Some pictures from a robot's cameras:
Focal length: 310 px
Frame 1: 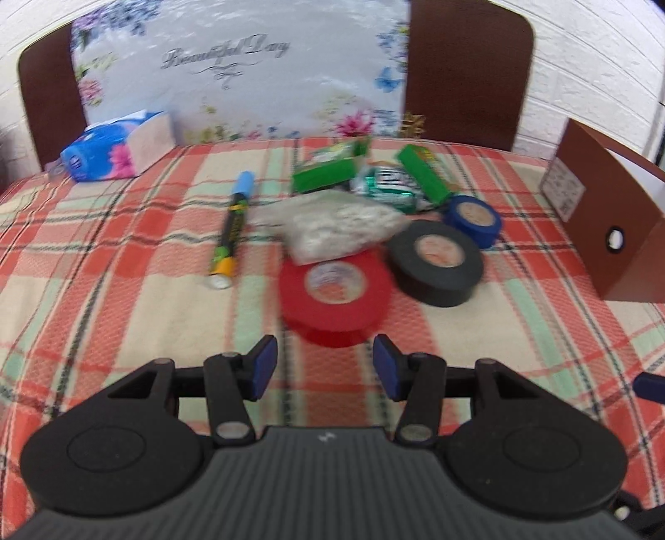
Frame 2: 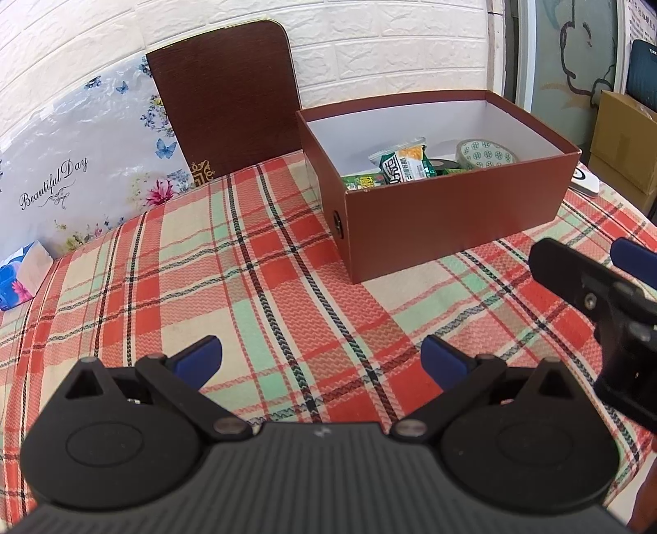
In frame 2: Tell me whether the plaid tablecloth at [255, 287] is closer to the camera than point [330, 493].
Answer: No
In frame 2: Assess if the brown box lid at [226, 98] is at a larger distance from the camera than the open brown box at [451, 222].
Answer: Yes
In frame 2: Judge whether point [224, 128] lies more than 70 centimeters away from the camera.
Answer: No
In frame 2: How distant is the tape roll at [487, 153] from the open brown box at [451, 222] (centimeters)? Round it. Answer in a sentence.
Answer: The segment joining the open brown box at [451, 222] and the tape roll at [487, 153] has a length of 20 centimeters.
